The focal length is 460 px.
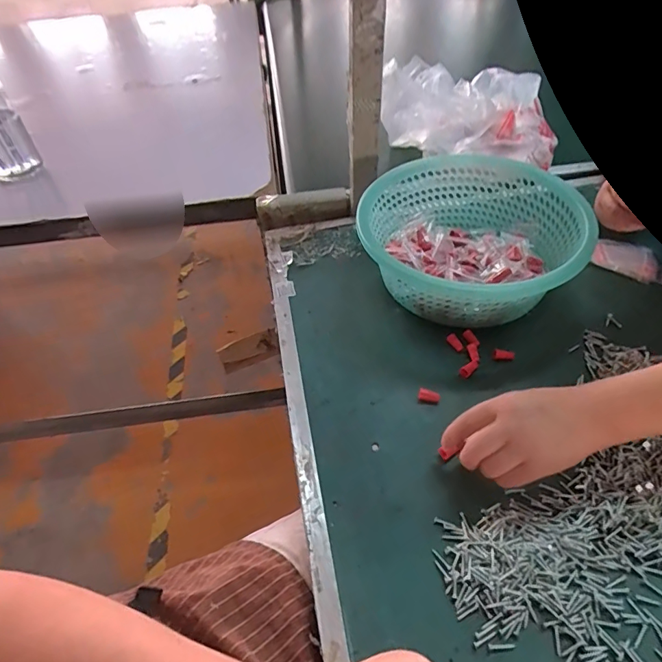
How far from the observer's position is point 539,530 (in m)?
0.40

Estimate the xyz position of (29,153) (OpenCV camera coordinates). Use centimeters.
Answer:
(-56.2, -33.2, 85.0)

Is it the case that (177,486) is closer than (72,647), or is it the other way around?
(72,647)

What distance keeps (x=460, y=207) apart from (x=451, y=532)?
1.544 feet

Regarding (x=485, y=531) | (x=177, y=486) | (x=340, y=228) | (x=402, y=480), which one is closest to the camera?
(x=485, y=531)

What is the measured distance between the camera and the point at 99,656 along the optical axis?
233 mm

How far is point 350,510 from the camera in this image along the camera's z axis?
0.43m

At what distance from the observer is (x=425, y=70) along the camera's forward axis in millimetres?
940

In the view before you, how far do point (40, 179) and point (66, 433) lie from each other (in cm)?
70.5

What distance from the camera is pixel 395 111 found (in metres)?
0.79

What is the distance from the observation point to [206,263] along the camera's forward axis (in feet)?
5.91

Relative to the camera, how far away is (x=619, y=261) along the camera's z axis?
624 mm

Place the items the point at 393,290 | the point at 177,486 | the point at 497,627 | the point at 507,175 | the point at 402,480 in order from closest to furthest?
the point at 497,627, the point at 402,480, the point at 393,290, the point at 507,175, the point at 177,486

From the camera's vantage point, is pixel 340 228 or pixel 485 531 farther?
pixel 340 228

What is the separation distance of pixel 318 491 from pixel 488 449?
16.7cm

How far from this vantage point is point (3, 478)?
120.0 centimetres

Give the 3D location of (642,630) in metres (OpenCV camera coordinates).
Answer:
(0.244, 0.234, 0.356)

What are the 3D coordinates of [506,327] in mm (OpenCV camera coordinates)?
(216, -5, 561)

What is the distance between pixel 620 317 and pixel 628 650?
36.4 centimetres

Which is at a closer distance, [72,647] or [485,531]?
[72,647]

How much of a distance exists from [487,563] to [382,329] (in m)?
0.28

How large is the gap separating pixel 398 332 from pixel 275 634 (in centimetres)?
34.5

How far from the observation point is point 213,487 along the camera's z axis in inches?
47.85
